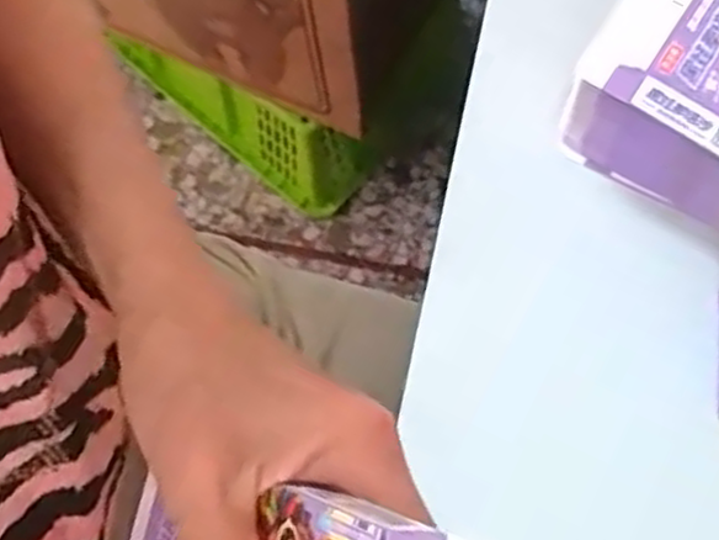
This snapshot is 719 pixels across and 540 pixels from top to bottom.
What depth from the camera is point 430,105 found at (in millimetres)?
1184

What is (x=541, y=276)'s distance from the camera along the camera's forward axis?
464mm

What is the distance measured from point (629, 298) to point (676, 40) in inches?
5.31

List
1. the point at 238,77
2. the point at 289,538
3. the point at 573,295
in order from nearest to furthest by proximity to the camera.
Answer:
the point at 289,538 → the point at 573,295 → the point at 238,77

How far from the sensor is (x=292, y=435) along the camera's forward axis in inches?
9.93

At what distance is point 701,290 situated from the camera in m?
0.42

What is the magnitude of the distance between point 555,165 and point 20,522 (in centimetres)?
30.5

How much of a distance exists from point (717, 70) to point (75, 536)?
0.35m

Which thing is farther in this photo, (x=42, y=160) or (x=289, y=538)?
(x=42, y=160)

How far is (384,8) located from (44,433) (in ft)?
2.24

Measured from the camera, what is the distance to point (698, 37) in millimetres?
415

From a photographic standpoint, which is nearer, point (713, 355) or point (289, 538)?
point (289, 538)

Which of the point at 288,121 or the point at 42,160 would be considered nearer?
the point at 42,160

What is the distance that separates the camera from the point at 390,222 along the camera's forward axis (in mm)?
1173

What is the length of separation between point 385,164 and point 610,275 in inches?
30.66

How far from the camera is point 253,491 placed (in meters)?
0.25

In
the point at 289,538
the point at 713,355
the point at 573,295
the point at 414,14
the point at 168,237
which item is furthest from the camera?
the point at 414,14

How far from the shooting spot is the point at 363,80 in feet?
3.16

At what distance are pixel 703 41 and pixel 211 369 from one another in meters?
0.30

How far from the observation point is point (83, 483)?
318mm

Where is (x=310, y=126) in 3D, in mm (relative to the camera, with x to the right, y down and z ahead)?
(-58, -176, 1060)

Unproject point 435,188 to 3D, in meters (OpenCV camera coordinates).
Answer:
(0.106, -0.114, 1.185)

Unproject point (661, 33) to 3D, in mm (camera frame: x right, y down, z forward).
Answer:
(152, -119, 414)
